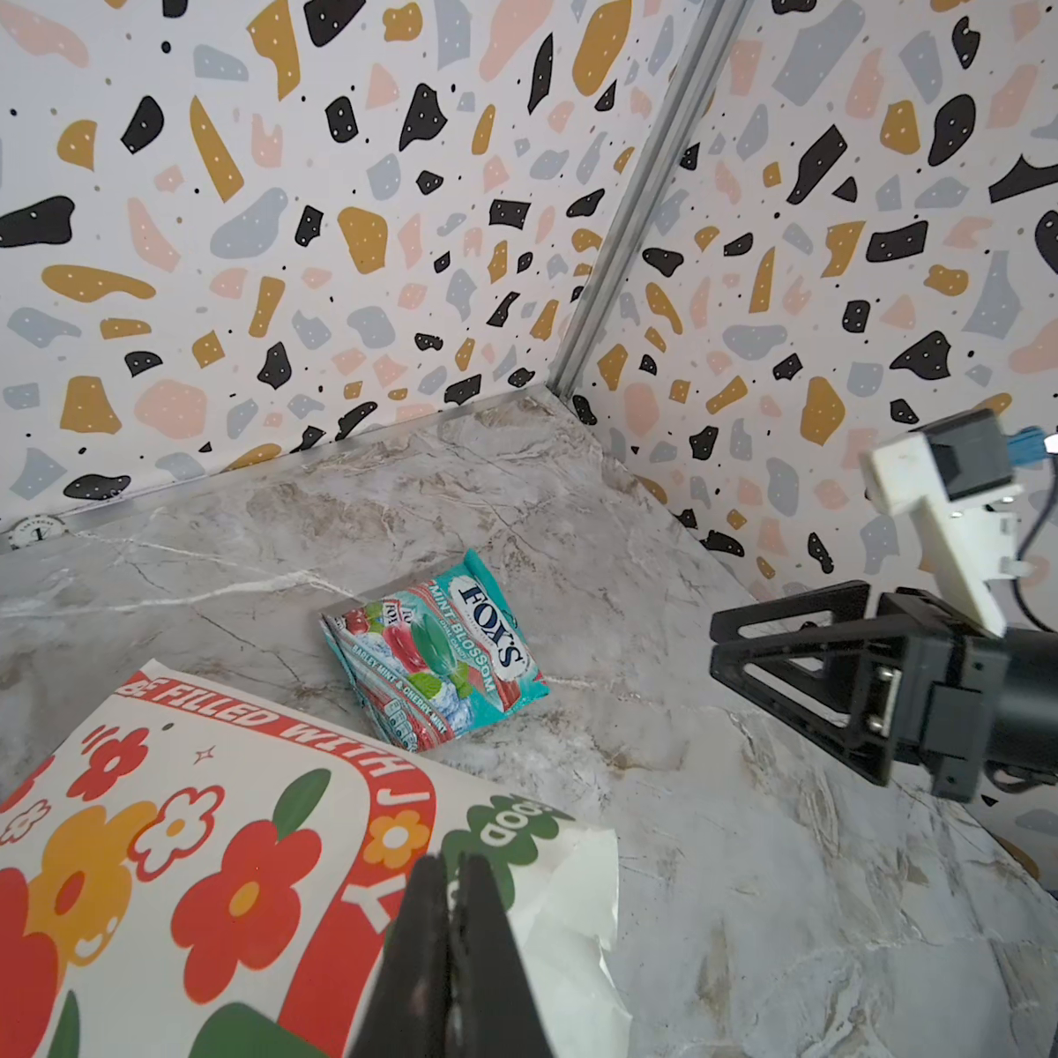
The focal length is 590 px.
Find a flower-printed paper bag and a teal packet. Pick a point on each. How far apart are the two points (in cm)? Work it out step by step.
Flower-printed paper bag: pixel (162, 909), depth ≈ 17.2 cm
Teal packet: pixel (432, 651), depth ≈ 44.8 cm
Gap across the image ≈ 7.1 cm
Depth gap = 44.8 − 17.2 = 27.6 cm
Distance = √(gap across the image² + depth gap²) = √(7.1² + 27.6²) = 28.5 cm
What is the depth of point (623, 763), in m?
0.48
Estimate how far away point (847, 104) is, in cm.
51.1
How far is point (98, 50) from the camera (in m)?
0.32
